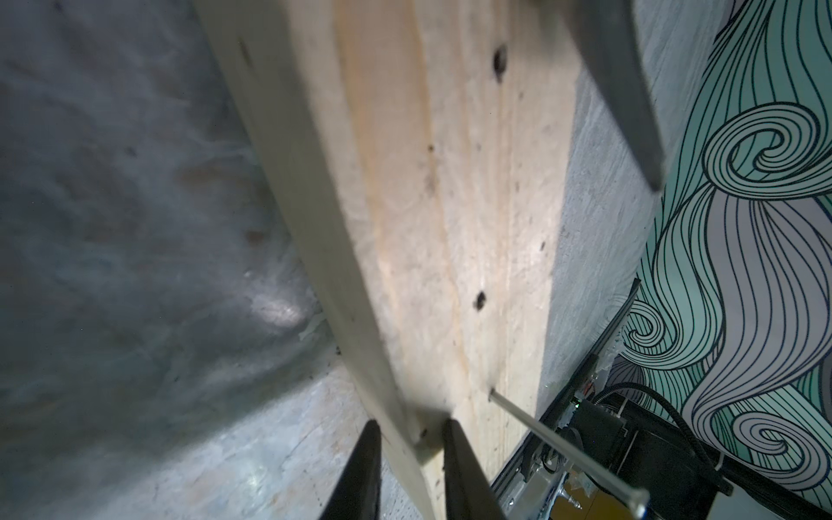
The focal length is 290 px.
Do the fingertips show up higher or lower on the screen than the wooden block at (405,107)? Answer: Lower.
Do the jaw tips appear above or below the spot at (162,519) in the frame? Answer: Above.
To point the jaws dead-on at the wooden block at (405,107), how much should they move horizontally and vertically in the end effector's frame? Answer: Left: 0.1 centimeters, then up: 8.8 centimeters.
